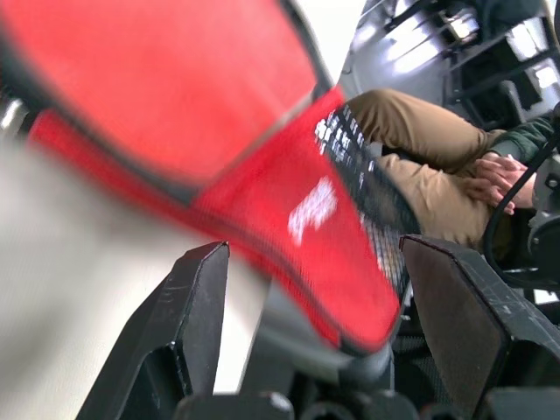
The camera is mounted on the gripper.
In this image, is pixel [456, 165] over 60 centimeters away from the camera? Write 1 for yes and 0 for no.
1
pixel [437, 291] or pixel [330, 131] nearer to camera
Between pixel [437, 291] and pixel [330, 131], the lens is nearest to pixel [437, 291].
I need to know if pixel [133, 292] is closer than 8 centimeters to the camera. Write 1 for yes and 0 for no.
0
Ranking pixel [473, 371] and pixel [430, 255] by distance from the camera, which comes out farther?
When pixel [473, 371] and pixel [430, 255] are compared by camera distance, the farther is pixel [430, 255].
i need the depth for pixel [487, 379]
Seen from the camera, pixel [487, 379] lies at a depth of 6.3 centimeters.
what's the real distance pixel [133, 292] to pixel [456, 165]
From pixel [133, 292] to pixel [456, 165] it is 96.3 centimeters.
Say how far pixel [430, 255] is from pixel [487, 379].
Measured point to point, pixel [430, 255] and pixel [487, 379] are 3.3 centimeters apart.
